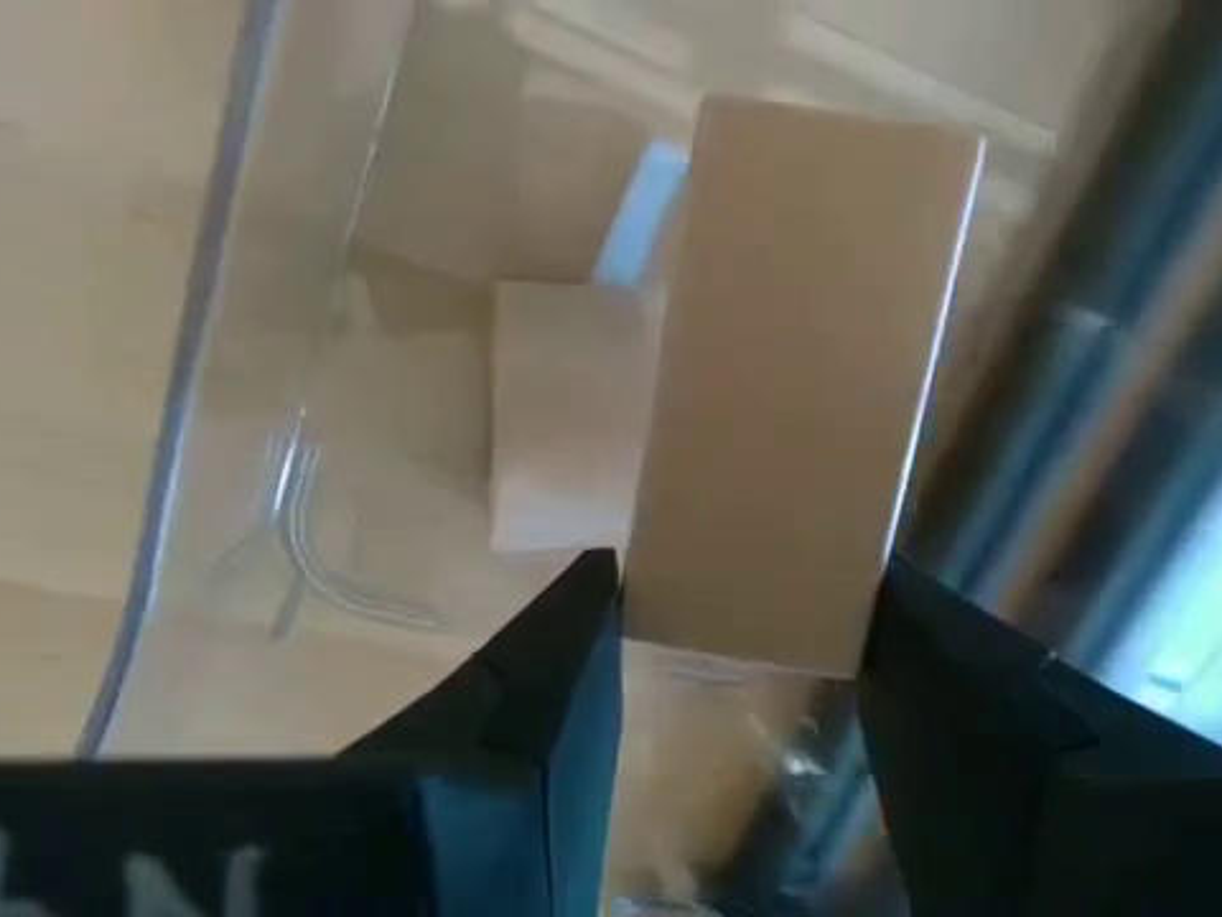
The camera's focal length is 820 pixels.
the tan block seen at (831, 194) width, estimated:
1 inch.
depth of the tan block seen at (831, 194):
3 inches.
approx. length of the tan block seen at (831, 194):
2 inches.
